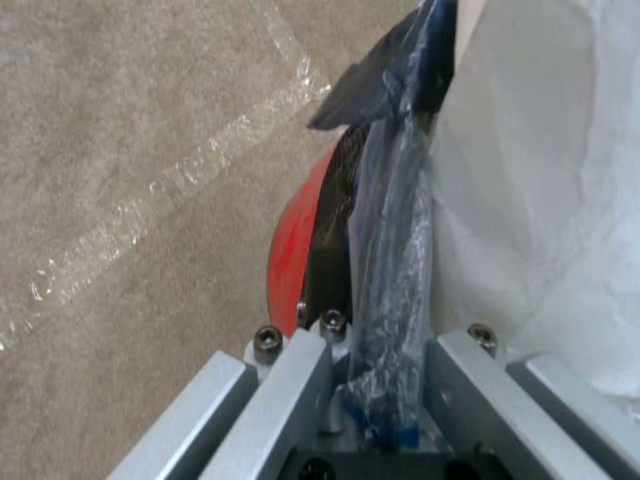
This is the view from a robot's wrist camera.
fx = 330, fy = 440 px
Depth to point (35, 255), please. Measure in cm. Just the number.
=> 36.8
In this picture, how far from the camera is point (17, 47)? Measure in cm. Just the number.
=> 43.5
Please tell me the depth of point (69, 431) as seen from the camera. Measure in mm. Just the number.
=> 333
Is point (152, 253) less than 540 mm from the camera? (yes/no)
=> yes
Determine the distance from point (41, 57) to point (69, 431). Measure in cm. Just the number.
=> 36.8
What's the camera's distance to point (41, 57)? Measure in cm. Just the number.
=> 43.8
